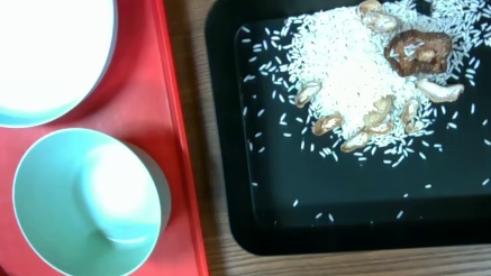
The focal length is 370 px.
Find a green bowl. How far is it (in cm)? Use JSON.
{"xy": [92, 196], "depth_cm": 31.9}
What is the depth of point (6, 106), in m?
0.306
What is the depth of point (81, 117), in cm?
30.6
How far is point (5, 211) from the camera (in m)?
0.333
